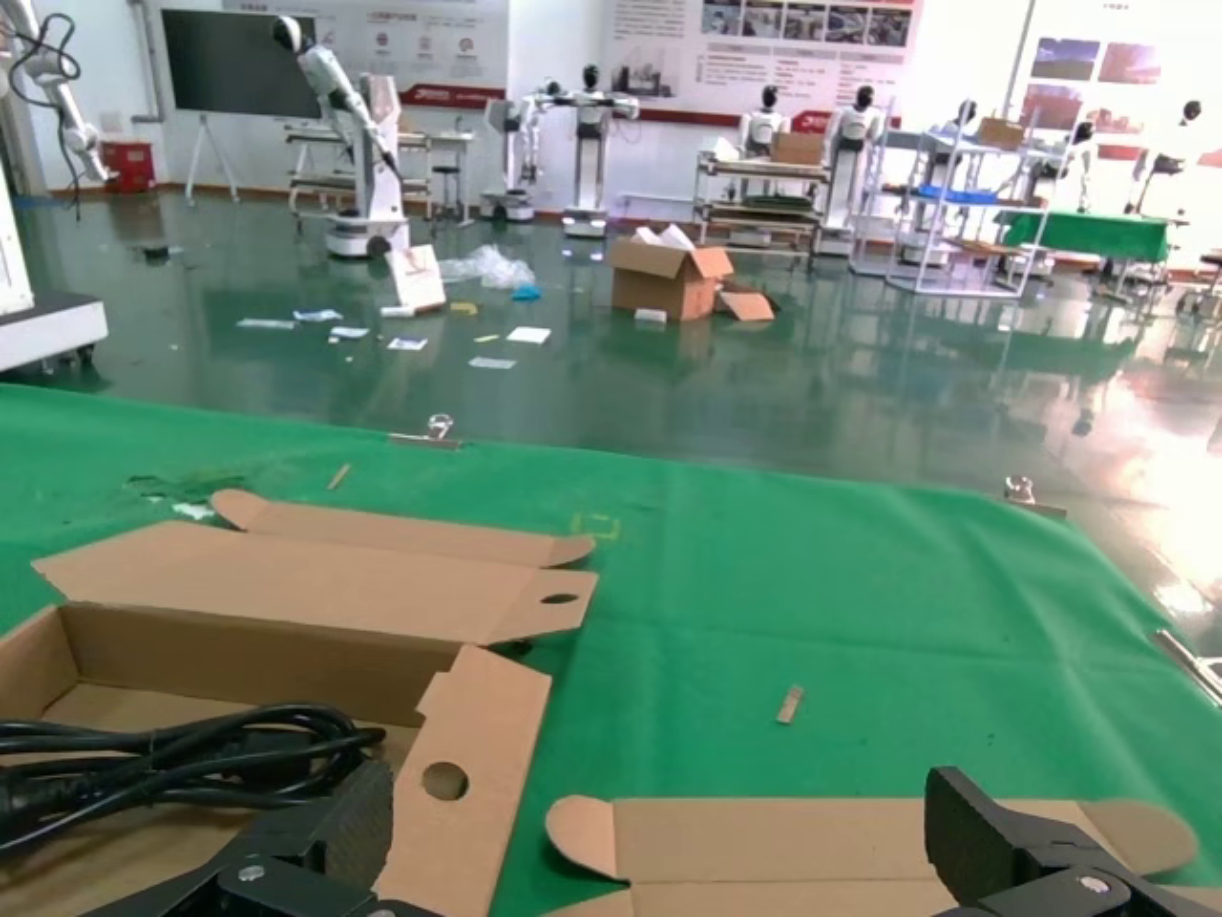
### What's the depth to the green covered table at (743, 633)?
51.1 cm

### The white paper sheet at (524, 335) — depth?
389.0 cm

